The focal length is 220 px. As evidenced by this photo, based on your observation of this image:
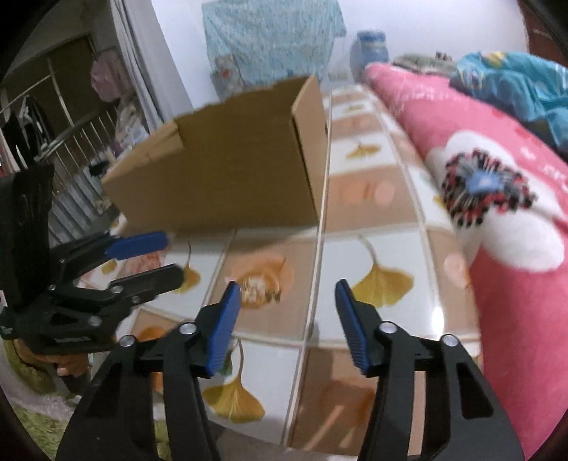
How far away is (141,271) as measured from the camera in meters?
0.238

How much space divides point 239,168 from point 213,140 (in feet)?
0.105

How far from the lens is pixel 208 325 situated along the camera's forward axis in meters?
0.080

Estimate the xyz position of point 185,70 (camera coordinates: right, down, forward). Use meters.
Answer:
(-0.888, -1.380, 1.308)

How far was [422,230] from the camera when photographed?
163 millimetres

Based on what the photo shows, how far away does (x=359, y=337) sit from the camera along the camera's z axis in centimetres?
7.3

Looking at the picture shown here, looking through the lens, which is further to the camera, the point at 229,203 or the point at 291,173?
the point at 229,203

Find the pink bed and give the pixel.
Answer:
[497, 199]

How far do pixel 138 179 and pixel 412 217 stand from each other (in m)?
0.283

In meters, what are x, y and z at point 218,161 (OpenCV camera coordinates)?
(-0.059, -0.058, 0.165)

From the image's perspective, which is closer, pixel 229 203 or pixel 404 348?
pixel 404 348

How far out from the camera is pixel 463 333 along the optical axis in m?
0.103

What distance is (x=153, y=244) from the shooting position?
0.549 feet

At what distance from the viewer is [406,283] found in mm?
141

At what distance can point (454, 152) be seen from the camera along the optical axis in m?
0.202

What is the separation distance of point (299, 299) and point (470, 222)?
0.183 meters

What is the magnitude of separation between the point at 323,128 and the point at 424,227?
0.644 ft
